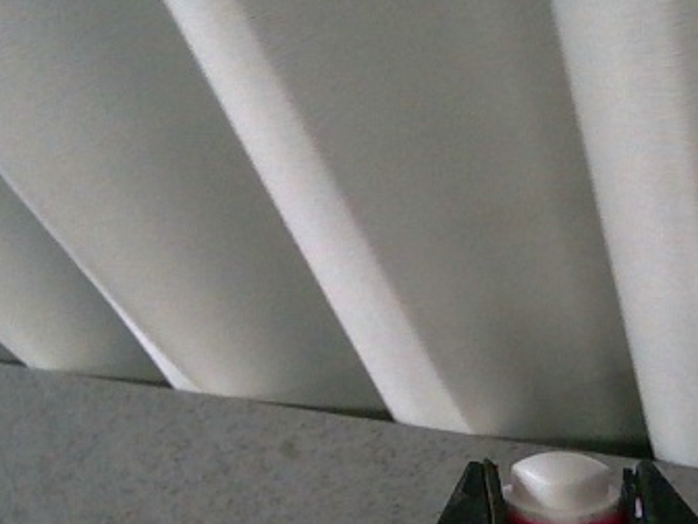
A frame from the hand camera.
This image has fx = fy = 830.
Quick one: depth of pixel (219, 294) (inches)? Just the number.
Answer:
18.0
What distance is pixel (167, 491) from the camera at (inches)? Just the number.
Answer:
17.7
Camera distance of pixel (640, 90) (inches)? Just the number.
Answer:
8.2
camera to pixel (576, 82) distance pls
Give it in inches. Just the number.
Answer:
8.8
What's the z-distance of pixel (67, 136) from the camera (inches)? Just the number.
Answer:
15.6
